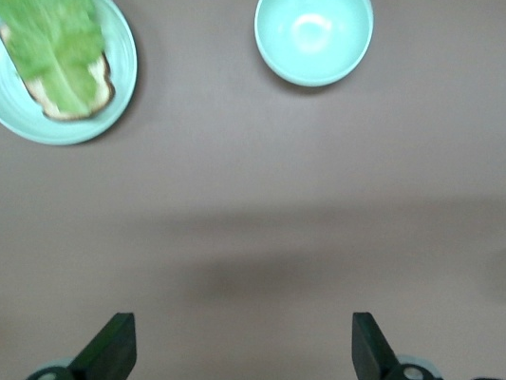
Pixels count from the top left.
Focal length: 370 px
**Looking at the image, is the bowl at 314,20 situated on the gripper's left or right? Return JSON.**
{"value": "right"}

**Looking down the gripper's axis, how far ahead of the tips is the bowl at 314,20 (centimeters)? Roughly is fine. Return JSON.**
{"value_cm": 31}

